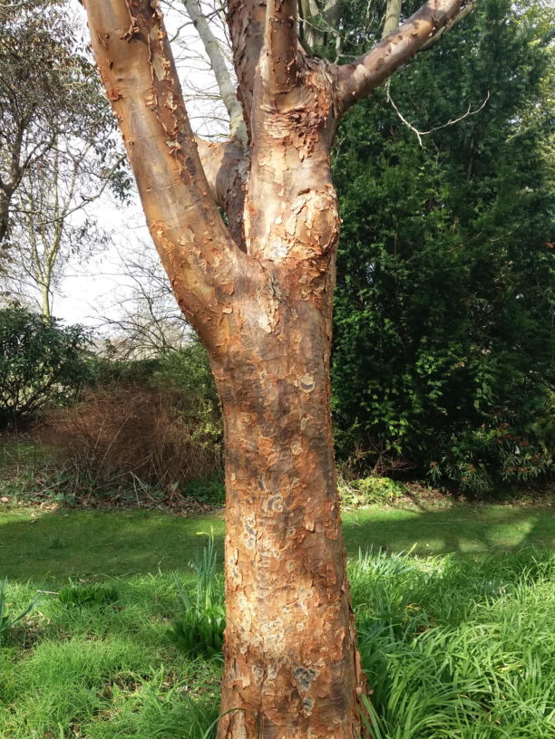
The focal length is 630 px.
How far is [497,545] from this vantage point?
6456 mm

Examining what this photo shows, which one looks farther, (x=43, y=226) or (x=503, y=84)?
(x=43, y=226)

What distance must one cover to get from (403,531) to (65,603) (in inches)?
166

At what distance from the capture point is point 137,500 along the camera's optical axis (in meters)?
7.51

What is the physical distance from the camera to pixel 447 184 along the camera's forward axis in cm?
847

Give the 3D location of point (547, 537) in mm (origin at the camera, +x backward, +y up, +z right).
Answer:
(-6734, -1795, 2879)

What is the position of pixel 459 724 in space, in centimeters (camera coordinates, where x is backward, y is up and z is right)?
(-217, -122, 62)

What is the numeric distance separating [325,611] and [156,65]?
175 centimetres

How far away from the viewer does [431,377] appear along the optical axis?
26.7ft

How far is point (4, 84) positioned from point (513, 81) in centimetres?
794

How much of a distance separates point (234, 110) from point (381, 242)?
3813 mm

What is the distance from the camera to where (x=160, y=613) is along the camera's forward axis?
3468 mm

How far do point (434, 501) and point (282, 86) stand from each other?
708 centimetres

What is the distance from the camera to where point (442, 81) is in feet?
30.8

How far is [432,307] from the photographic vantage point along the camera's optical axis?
7975 mm

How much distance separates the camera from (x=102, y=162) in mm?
13191

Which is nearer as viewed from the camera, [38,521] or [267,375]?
[267,375]

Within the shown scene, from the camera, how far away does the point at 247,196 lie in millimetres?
2299

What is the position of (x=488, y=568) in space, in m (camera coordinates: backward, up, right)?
(-4.06, -1.28, 1.36)

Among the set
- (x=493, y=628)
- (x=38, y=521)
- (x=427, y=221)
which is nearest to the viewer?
(x=493, y=628)

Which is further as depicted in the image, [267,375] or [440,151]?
[440,151]

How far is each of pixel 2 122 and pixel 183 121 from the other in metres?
12.0

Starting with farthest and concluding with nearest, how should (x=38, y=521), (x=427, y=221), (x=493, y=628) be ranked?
1. (x=427, y=221)
2. (x=38, y=521)
3. (x=493, y=628)
